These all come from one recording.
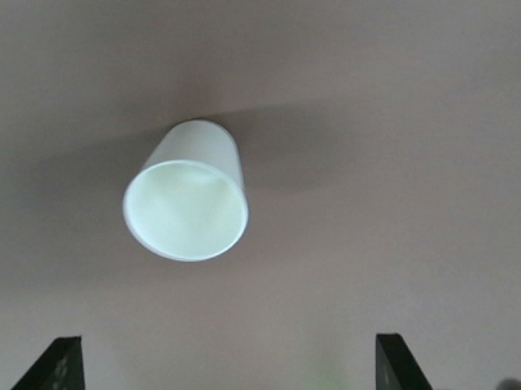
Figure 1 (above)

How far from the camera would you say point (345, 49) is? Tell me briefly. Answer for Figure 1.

Close to 338 mm.

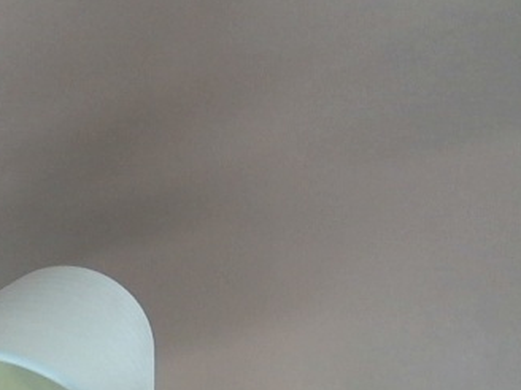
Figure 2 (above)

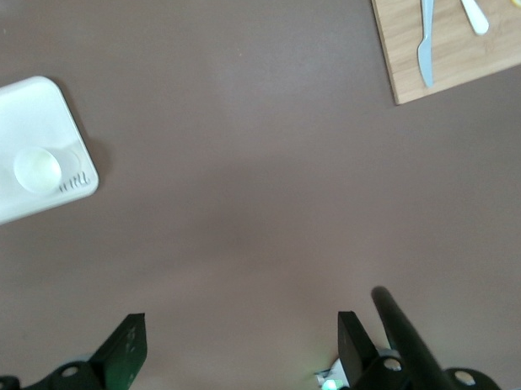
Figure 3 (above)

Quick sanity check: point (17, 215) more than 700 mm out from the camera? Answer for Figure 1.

No.

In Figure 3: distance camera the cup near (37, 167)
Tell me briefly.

I'd estimate 549 mm.

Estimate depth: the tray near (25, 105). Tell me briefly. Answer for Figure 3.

Close to 585 mm.

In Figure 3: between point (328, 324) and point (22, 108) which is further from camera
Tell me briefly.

Point (328, 324).

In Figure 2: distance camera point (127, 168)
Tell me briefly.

Close to 350 mm.

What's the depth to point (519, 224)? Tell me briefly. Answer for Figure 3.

Looks like 644 mm.

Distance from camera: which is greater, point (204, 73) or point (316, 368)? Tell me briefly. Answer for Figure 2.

point (316, 368)

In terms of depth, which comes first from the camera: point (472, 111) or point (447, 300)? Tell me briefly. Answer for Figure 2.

I'd say point (472, 111).

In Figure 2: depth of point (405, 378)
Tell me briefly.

Maybe 443 mm.

